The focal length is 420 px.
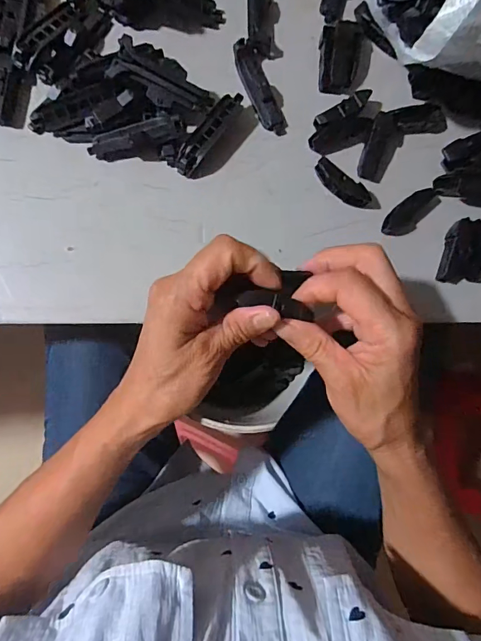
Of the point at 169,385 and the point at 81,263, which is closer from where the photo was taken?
the point at 169,385

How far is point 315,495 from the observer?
0.425m

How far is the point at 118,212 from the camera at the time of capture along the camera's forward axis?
32.5 centimetres

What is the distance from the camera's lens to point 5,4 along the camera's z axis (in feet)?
1.031

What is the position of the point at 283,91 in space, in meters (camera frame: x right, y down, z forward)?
(0.036, -0.193, 0.349)

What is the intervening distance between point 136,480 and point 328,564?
22.0cm

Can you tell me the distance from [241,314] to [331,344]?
0.190 ft

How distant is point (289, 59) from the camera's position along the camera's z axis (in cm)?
35.2

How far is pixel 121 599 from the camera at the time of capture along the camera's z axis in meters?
0.227

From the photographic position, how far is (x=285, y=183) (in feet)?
1.117

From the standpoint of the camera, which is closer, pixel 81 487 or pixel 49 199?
pixel 81 487

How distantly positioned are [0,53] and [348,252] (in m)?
0.299

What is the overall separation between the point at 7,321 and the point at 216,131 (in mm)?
216

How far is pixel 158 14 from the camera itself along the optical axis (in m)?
0.338

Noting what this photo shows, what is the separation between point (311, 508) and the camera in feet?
1.390

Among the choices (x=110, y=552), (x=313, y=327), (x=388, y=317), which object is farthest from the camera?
(x=110, y=552)

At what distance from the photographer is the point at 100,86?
1.021ft

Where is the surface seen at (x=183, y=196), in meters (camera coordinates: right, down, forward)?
(-0.045, -0.099, 0.332)

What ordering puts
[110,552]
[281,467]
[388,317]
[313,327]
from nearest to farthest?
[388,317], [313,327], [110,552], [281,467]

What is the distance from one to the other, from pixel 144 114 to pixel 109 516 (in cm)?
36.7

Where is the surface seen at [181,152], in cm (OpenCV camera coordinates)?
(-4.6, -13.1, 32.3)

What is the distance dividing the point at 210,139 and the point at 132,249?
0.106 meters

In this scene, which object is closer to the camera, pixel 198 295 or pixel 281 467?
pixel 198 295
